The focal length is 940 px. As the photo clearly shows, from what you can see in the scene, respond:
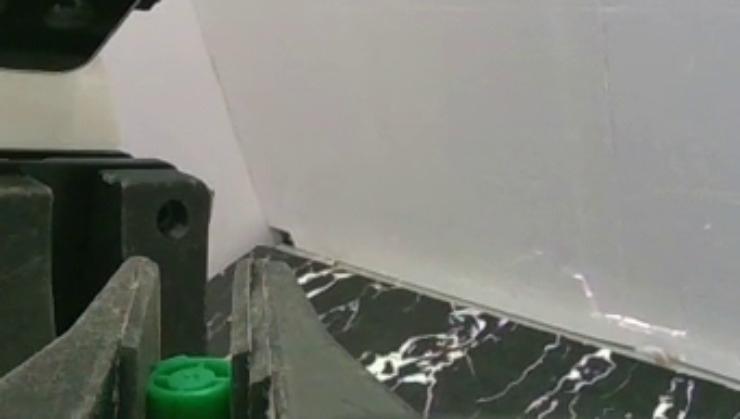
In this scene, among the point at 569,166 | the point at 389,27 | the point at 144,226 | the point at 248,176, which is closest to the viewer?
the point at 144,226

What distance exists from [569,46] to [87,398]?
56.3 centimetres

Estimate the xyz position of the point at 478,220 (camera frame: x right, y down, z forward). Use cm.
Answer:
(8.1, 0.8, 74.6)

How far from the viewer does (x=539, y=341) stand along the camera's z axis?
0.696 m

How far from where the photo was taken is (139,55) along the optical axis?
2.717ft

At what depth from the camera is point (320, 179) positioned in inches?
33.64

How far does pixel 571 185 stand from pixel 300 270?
289mm

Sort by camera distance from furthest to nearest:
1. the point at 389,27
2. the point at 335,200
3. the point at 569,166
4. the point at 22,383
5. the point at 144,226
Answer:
the point at 335,200 → the point at 389,27 → the point at 569,166 → the point at 144,226 → the point at 22,383

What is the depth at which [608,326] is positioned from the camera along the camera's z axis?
689 mm

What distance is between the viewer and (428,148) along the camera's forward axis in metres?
0.745

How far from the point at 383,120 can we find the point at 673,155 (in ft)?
0.789

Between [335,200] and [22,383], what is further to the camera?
[335,200]

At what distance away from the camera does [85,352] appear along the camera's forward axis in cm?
9.9

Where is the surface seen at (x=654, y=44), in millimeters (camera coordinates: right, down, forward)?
(165, -98, 575)

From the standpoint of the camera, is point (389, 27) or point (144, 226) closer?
point (144, 226)

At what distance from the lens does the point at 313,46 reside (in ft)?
2.544

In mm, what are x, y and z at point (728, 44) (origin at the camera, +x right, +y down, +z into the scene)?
(197, -92, 546)

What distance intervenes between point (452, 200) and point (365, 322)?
0.120 metres

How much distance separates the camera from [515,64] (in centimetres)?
64.9

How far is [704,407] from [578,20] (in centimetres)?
25.0

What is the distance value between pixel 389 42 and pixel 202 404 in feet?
2.051

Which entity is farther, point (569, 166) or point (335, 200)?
point (335, 200)

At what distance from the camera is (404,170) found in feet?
2.544
